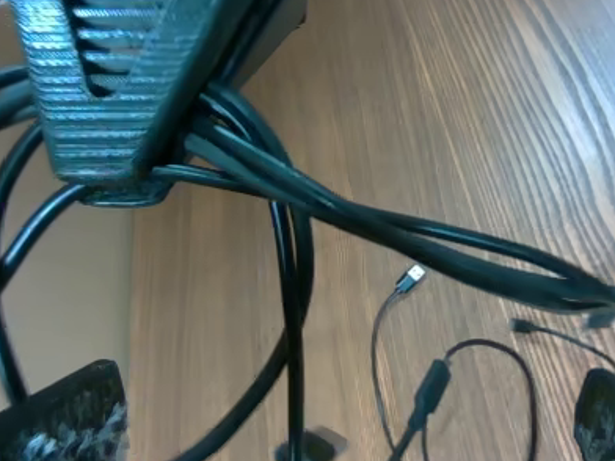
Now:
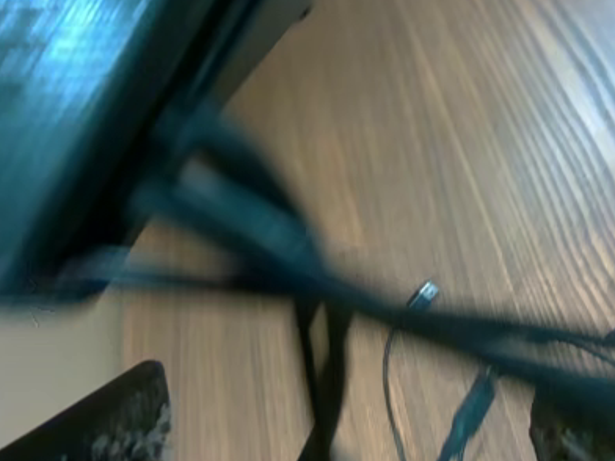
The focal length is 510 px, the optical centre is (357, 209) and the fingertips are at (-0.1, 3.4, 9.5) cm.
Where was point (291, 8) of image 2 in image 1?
[291, 20]
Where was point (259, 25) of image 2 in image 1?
[268, 33]
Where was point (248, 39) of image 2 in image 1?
[260, 43]
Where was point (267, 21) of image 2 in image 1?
[274, 30]
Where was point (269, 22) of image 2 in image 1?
[275, 31]
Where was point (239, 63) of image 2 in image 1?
[253, 60]
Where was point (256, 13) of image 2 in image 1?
[267, 24]
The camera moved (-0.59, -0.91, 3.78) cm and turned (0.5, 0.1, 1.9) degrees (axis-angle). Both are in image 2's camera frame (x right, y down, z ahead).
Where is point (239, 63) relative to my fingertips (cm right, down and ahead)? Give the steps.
Same point in image 1: (253, 60)
Lens distortion: small, but the shift is too small to rely on once the turn is undone
Depth: about 8.0 cm
Right of the camera = (x - centre x) * depth / focal length = (239 - 357) * 8.0 / 510 = -1.9 cm
Down from the camera = (y - centre y) * depth / focal length = (63 - 209) * 8.0 / 510 = -2.3 cm
Offset = (right, down, depth) - fingertips = (-1.9, -2.3, 8.0) - (-0.1, 3.4, 9.5) = (-1.8, -5.7, -1.5) cm
Between the fingers? no
